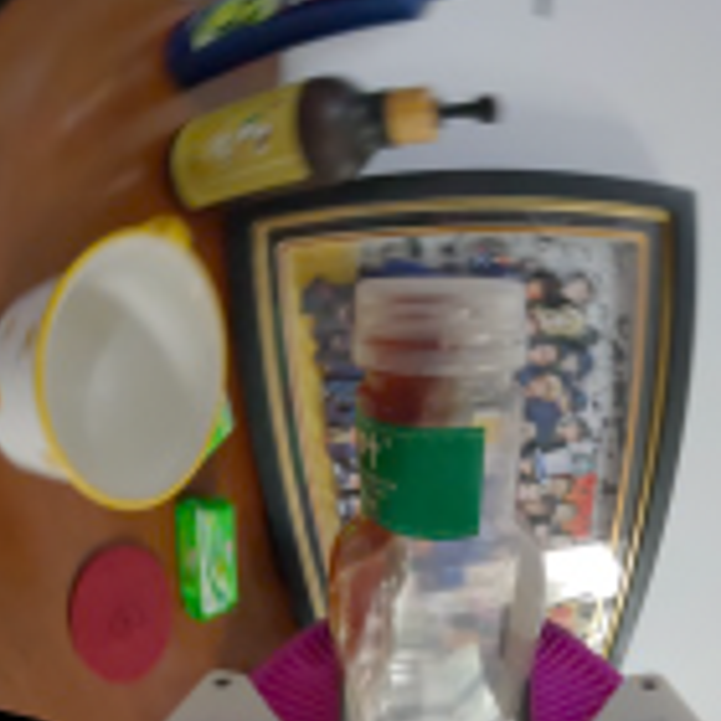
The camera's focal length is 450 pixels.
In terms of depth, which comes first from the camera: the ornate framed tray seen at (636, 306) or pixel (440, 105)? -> pixel (440, 105)
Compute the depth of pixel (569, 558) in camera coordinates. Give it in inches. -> 13.5 inches
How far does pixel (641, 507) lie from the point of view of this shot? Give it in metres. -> 0.301 metres
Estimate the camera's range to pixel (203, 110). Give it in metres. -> 0.281 metres
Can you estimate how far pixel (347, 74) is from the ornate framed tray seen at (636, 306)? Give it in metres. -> 0.316 metres
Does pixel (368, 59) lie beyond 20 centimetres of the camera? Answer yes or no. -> yes
